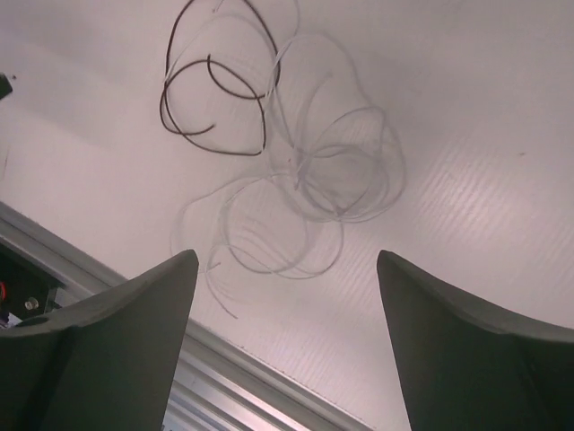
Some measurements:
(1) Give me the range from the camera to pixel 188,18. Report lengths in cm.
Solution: 28.1 centimeters.
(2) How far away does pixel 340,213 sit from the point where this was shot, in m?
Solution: 0.281 meters.
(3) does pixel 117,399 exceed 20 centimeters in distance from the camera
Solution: No.
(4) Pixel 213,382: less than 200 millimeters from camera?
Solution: No.
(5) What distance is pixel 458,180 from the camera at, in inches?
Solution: 10.0 inches.
